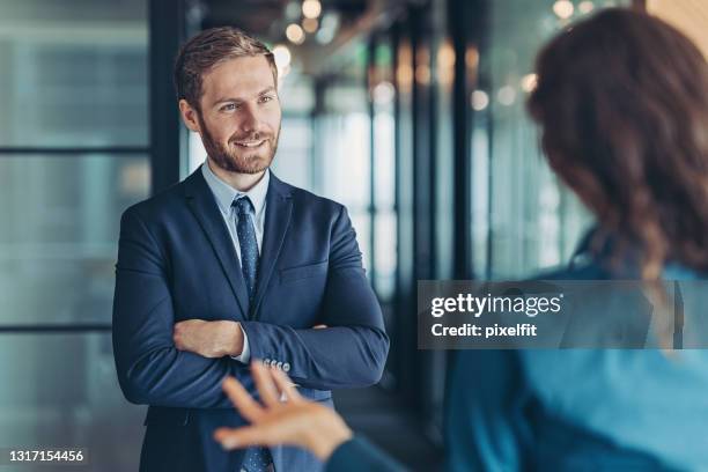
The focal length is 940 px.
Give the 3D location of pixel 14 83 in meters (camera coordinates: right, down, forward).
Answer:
(-0.99, -0.44, 2.73)

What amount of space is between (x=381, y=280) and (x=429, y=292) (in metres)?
6.36

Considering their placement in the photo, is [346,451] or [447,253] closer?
[346,451]

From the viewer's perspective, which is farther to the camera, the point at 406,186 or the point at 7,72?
the point at 406,186

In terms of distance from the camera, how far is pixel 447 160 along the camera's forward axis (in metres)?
5.41

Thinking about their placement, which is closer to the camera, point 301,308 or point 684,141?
point 684,141

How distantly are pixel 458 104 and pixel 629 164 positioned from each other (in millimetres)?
3785

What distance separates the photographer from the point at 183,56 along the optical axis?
1.83 metres

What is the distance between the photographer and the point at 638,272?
1075mm

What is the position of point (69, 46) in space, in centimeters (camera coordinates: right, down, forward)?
(-84, -56, 276)

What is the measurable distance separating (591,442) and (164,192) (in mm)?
1085

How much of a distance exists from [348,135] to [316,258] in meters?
7.99

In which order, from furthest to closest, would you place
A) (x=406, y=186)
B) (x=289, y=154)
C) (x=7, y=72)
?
(x=289, y=154) → (x=406, y=186) → (x=7, y=72)

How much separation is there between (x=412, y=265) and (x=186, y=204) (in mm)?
4811

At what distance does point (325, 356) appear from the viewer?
1.77 metres

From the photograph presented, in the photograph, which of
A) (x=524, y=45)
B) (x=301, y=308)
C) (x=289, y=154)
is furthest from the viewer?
(x=289, y=154)

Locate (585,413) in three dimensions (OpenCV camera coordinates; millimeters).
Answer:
(251, 192, 1015)

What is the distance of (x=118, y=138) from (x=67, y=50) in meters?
0.30

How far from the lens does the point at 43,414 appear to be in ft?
8.94

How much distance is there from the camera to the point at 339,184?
423 inches

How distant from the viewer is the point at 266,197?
1872mm

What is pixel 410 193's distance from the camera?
6562 mm

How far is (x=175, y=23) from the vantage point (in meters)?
2.60
